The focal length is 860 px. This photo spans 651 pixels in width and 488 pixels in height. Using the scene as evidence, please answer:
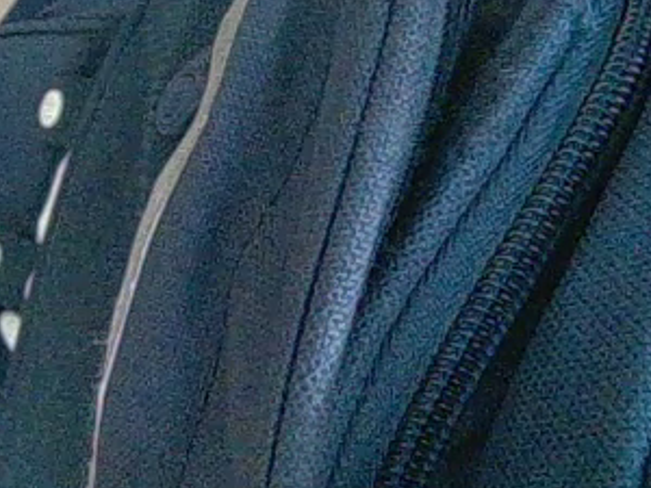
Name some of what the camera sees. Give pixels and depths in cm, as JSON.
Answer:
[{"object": "backpack", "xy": [534, 226], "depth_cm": 10.1}]

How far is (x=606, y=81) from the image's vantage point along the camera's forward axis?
0.348 ft

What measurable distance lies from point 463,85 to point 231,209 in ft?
0.115

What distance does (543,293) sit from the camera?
102 mm

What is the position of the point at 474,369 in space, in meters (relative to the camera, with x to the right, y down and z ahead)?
(0.017, 0.014, 0.099)

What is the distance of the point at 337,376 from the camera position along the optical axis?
0.284 feet

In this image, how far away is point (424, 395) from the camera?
97 mm

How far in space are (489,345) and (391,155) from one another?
25 millimetres

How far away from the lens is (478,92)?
10.1cm

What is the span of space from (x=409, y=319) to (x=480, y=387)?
1.3 cm

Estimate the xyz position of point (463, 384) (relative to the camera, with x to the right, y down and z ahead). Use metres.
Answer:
(0.015, 0.016, 0.098)

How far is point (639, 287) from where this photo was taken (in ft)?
0.309

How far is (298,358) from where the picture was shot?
8.5 centimetres

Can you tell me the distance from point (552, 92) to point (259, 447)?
2.11 inches

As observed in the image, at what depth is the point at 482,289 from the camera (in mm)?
100
